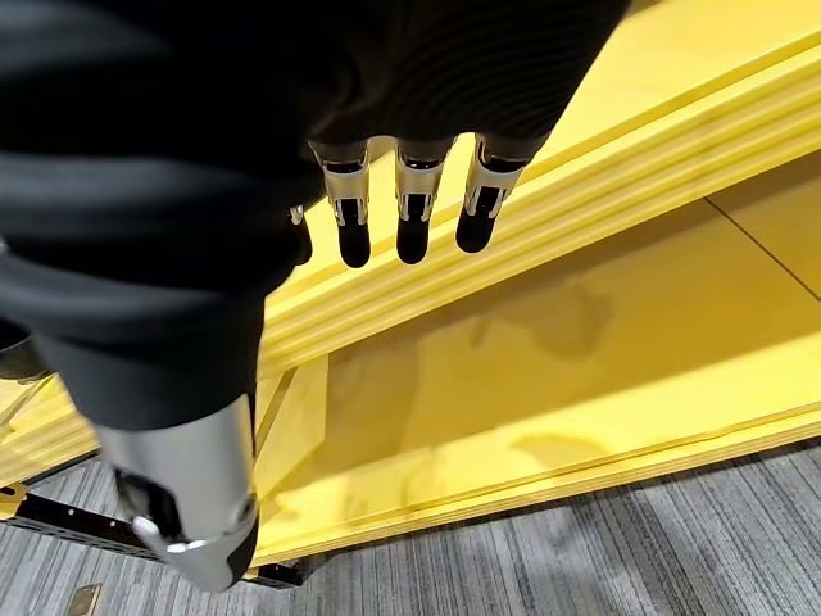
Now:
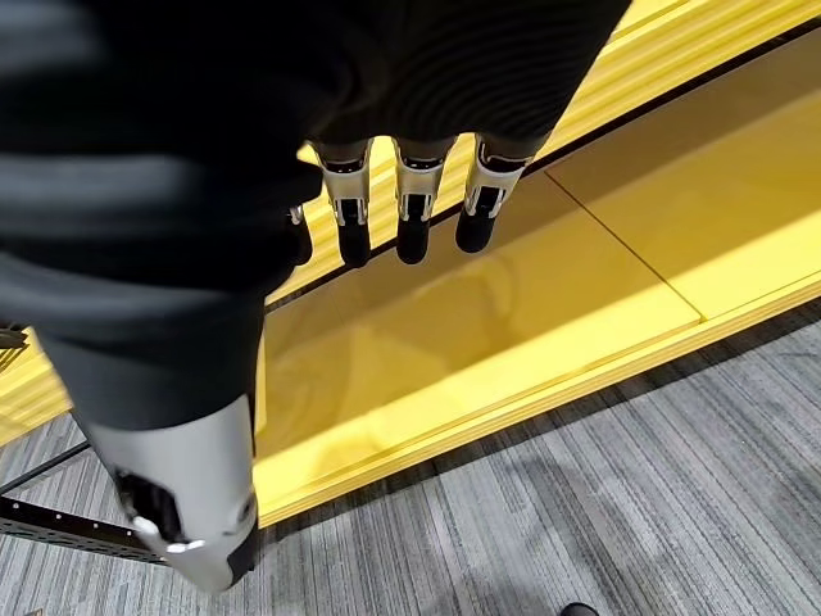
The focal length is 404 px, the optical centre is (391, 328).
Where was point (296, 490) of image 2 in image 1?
[351, 521]
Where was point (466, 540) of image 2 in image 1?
[540, 602]
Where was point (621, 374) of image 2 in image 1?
[776, 442]
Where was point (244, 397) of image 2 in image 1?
on the gripper
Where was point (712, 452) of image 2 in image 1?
out of view
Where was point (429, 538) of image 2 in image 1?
[495, 590]
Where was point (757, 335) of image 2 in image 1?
out of view
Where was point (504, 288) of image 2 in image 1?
[614, 312]
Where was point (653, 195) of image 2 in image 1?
out of view
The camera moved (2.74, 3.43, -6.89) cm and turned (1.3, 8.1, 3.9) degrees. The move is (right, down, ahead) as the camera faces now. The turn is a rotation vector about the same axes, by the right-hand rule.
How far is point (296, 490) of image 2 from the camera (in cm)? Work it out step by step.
Same point in image 1: (351, 521)
Lens distortion: small
Without the rotation = (351, 521) rotated by (-1.3, -8.1, -3.9) degrees = (306, 541)
Disparity in y = 541 - 490 = 51 px
Pixels from centre = 541 - 328 = 213 px
Depth = (focal length * move down - pixels from centre * move ahead) / disparity = (404 * 3.43 - 213 * (-6.89)) / 51 = (1385.72 - (-1467.57)) / 51 = 2853.29 / 51 = 55.9 cm
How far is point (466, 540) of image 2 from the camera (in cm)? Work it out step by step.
Same point in image 1: (540, 602)
Lens distortion: small
Without the rotation = (540, 602) rotated by (-1.3, -8.1, -3.9) degrees = (497, 595)
Disparity in y = 595 - 540 = 55 px
Pixels from centre = 595 - 328 = 267 px
Depth = (focal length * move down - pixels from centre * move ahead) / disparity = (404 * 3.43 - 267 * (-6.89)) / 55 = (1385.72 - (-1839.63)) / 55 = 3225.35 / 55 = 58.6 cm
